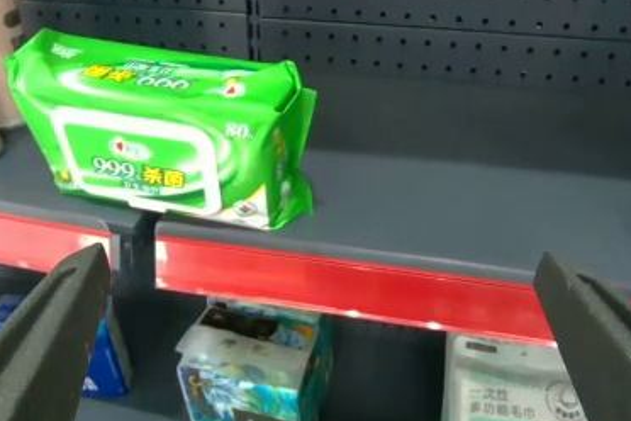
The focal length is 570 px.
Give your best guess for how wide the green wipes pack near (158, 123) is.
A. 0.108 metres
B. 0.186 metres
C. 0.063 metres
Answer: A
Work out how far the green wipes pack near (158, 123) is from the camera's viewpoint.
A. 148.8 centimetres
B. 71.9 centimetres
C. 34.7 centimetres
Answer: C
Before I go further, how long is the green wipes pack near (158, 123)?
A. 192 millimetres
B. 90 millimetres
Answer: A
